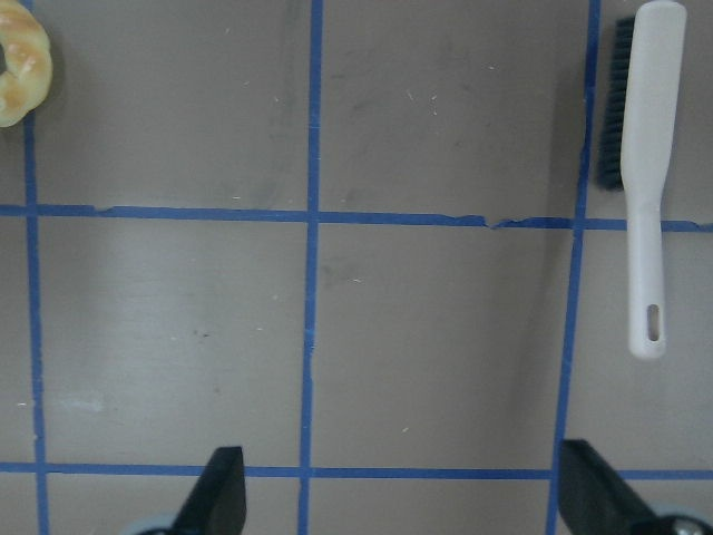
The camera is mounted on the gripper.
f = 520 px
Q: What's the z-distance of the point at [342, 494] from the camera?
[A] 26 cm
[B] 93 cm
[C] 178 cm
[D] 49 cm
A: [D] 49 cm
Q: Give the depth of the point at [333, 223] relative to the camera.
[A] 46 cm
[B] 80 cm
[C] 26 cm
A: [A] 46 cm
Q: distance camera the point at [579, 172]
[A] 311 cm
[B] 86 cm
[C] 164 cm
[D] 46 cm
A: [D] 46 cm
